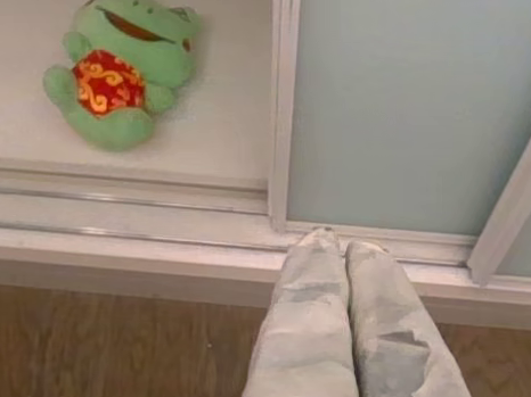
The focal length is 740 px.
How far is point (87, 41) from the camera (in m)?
0.72
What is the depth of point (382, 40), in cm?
50.4
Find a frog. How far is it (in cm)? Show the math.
Pixel: (129, 38)
Edge pixels: (86, 139), (155, 1)
Size in the image = sqrt((155 - 86)**2 + (139 - 1)**2) = 154 px
Real size ~ 15.7 cm
Depth = focal length * real size / size in the image = 740 * 15.7 / 154 = 75.4 cm
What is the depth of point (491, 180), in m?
0.63
